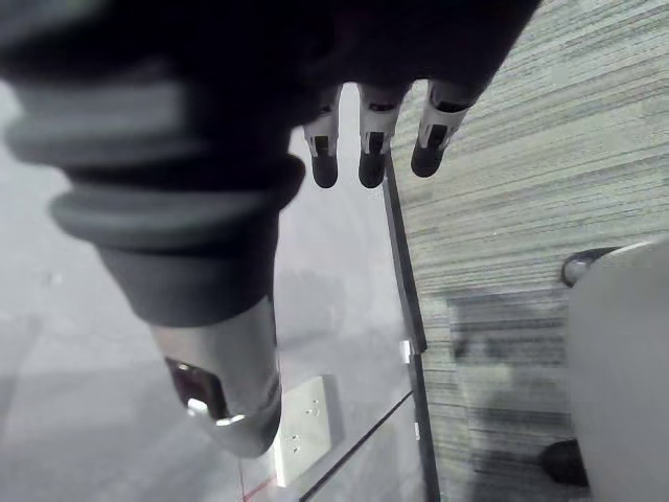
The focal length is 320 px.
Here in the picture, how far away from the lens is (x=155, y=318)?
0.062 metres

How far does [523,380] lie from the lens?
0.550 m

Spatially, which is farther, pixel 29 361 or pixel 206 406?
pixel 29 361

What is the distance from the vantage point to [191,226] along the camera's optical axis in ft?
0.171

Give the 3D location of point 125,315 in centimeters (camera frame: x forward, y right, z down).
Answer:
(23.9, -15.1, 4.0)

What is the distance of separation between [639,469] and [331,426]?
0.346 metres

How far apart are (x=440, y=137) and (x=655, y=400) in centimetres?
14.9

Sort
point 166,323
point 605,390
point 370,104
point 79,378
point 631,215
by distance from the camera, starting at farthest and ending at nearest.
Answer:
point 631,215
point 79,378
point 605,390
point 370,104
point 166,323

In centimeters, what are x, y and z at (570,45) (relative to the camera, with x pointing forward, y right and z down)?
(54.2, 42.2, -37.4)

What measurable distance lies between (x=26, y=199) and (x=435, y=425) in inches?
27.14

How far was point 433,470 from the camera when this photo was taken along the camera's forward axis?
0.619 metres

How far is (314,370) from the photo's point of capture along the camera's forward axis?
41.9 cm

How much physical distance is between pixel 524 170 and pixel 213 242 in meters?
0.657

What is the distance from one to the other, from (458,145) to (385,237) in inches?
9.27

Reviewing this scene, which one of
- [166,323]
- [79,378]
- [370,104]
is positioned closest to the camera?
[166,323]

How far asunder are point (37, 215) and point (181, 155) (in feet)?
0.751

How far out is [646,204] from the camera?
47.8 cm

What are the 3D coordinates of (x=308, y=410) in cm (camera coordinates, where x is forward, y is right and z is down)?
(39.4, -2.2, 18.5)

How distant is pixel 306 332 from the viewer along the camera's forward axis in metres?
0.420

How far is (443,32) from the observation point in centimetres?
6.1

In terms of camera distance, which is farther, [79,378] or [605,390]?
[79,378]

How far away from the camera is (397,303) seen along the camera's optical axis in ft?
2.332
